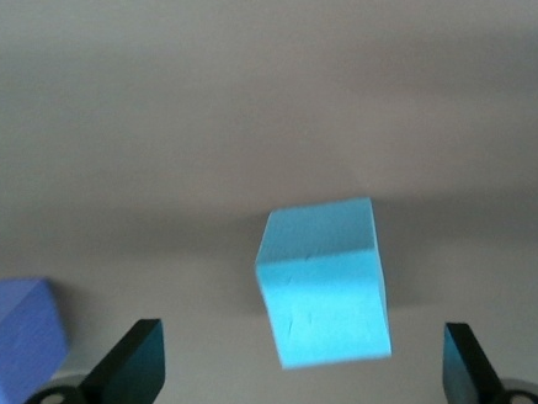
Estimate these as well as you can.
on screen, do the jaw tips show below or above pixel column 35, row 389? Above
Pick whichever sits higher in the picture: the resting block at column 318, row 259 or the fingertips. The resting block at column 318, row 259
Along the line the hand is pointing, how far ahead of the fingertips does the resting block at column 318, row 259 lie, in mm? Approximately 60 mm
